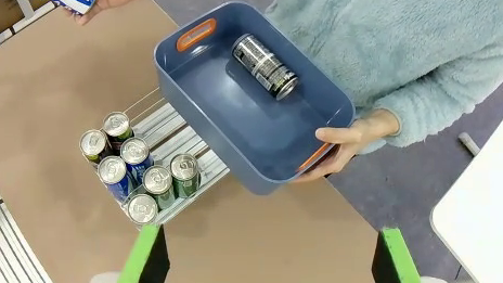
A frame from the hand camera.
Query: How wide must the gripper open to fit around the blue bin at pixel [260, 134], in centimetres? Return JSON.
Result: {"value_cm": 20.4}
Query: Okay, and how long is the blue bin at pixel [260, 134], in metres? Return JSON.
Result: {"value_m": 0.294}
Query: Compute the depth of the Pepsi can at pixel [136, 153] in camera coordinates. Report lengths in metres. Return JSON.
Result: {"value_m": 0.666}
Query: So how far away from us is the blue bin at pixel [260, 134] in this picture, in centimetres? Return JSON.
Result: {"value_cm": 62.2}
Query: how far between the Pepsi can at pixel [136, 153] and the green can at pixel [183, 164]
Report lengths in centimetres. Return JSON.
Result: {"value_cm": 8.8}
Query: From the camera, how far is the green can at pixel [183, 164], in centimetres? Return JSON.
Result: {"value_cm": 67.3}
